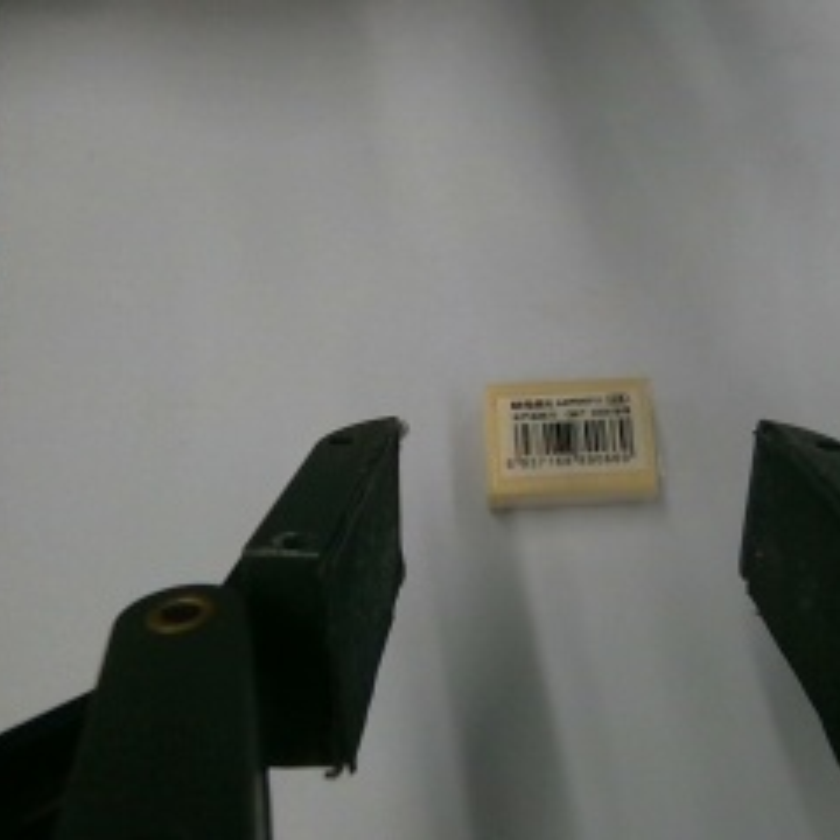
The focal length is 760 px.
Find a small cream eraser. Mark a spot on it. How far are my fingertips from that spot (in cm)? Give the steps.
Where the fingertips would meet: pixel (559, 478), depth ≈ 11.2 cm
Small cream eraser: pixel (568, 428), depth ≈ 14.6 cm
Ahead = object depth − fingertip depth = 14.6 − 11.2 = 3.4 cm
Right of the fingertips ≈ 0.5 cm
Down from the fingertips ≈ -0.7 cm
Total distance = √(ahead² + right² + down²) = √(3.4² + 0.5² + (-0.7)²) = 3.5 cm
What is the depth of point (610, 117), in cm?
18.7
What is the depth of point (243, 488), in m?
0.155
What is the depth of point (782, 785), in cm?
13.5
